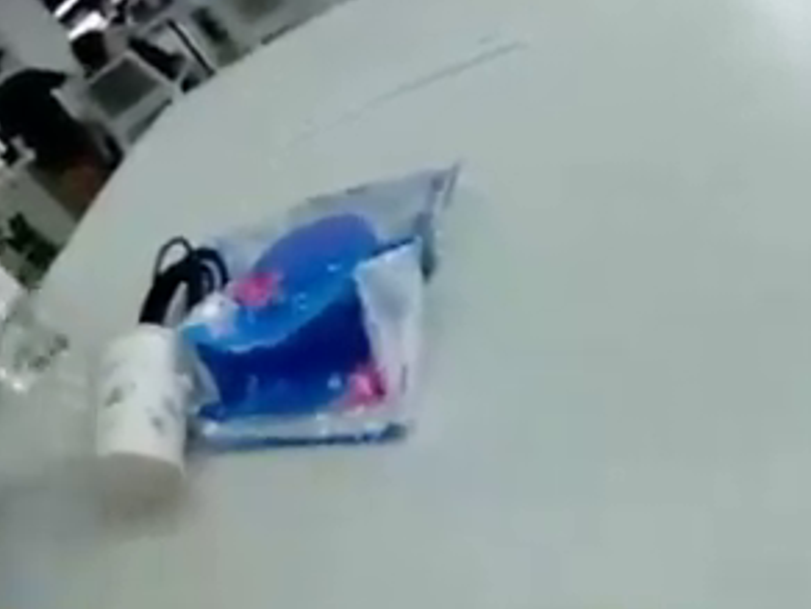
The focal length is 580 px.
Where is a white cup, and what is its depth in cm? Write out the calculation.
Pixel: (140, 379)
Edge pixels: (141, 326), (141, 501)
Span in pixels = 501 - 326 = 175 px
Actual span: about 10.1 cm
Distance = focal length * actual span / span in pixels = 580 * 10.1 / 175 = 33.5 cm
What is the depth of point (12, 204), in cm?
384.9
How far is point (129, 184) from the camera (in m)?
0.878
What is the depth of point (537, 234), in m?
0.286
